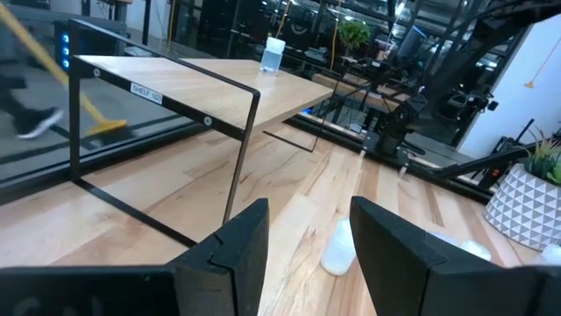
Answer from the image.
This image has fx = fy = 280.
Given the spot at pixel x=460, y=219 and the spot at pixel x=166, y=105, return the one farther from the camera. That would be the spot at pixel x=460, y=219.
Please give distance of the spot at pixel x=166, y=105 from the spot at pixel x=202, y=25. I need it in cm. approx 405.6 cm
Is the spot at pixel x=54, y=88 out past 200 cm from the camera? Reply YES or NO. YES
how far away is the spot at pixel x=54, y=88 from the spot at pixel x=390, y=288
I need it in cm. Somewhere around 330.5 cm.
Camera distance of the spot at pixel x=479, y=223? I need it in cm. Estimated at 57.7 cm.
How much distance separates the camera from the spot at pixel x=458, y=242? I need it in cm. 48.1 cm.
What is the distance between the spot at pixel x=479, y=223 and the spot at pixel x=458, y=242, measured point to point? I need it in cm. The distance is about 14.1 cm.
